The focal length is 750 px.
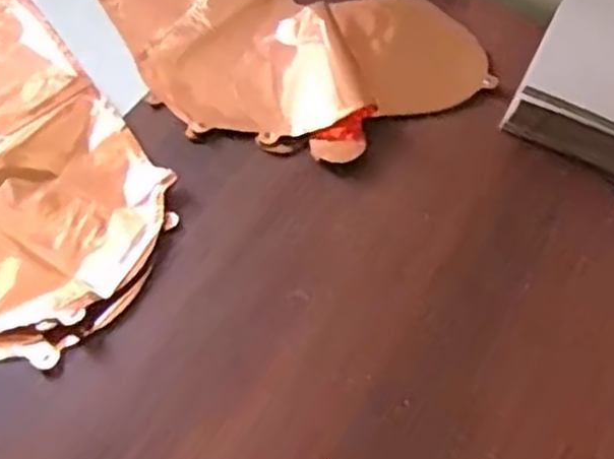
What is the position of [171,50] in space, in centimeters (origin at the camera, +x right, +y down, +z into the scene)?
(-11.1, -14.8, 60.7)

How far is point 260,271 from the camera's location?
49.4 cm

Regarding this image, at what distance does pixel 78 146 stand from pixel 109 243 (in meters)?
0.087

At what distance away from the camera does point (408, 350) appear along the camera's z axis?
1.571 feet

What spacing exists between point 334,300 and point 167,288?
0.107m

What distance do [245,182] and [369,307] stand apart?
0.127 m

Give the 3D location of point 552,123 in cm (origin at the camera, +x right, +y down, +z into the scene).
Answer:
(18.1, -7.8, 53.6)

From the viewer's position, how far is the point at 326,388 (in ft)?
1.513

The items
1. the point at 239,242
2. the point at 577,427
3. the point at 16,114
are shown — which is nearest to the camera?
the point at 577,427

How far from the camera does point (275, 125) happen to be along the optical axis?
21.91 inches

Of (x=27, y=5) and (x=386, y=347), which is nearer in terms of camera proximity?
(x=386, y=347)

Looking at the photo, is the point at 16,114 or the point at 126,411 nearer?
the point at 126,411

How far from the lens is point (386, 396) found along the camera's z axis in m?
0.463

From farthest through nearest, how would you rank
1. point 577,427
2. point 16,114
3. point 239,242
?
point 16,114 → point 239,242 → point 577,427

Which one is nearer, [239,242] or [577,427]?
[577,427]

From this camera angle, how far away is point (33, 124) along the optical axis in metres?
0.566

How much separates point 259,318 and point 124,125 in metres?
0.188

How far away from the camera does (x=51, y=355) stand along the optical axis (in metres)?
0.465

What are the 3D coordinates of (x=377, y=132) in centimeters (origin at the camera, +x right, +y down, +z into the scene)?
(5.4, -7.4, 55.9)

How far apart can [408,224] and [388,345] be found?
8.9 cm

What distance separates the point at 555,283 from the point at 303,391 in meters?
0.185

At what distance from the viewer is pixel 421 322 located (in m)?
0.488

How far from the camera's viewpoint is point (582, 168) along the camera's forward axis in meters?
0.547
